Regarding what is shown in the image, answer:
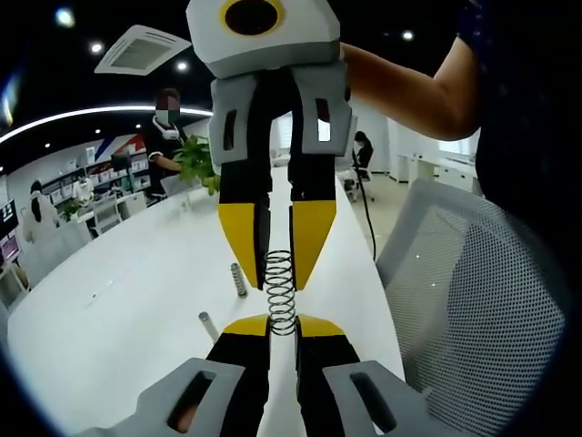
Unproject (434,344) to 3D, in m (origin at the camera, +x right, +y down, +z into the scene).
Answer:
(0.178, 0.144, 0.150)

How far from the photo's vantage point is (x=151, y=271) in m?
0.35

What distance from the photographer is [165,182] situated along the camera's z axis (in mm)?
1213

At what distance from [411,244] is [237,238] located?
0.911 feet

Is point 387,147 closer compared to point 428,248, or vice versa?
point 428,248

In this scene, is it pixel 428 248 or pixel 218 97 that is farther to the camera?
pixel 428 248

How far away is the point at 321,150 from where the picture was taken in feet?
0.28

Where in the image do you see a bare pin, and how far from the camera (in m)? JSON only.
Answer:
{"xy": [208, 325], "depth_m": 0.174}

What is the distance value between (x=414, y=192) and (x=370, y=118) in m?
5.29

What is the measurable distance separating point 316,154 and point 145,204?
3.44m

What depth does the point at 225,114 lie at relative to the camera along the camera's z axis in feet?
0.31

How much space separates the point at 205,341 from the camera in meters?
0.20

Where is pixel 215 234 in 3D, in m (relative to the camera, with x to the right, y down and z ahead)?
(-0.205, 0.023, 0.514)

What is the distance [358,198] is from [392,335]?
362.1 centimetres

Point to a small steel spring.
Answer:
(280, 289)

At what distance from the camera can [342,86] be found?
3.21 inches

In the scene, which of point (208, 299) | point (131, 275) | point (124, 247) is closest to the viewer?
point (208, 299)

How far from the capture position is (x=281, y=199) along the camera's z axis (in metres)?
0.76

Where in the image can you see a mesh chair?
[473,300]

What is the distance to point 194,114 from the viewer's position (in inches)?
163.32
